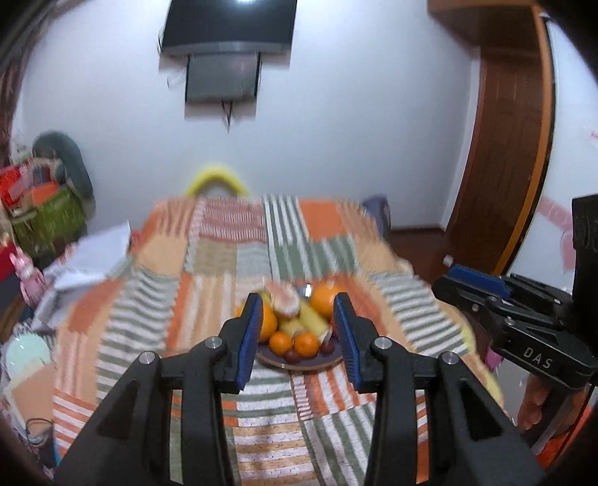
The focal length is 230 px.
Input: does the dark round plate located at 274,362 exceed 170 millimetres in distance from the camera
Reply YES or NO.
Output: YES.
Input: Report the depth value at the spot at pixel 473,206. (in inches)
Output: 64.4 inches.
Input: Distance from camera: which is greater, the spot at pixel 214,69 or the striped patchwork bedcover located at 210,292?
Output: The spot at pixel 214,69.
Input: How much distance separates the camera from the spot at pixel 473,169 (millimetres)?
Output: 1574 millimetres.
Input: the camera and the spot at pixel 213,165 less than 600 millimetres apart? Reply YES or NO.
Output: NO.
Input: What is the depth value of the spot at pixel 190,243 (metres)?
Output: 0.496 metres.
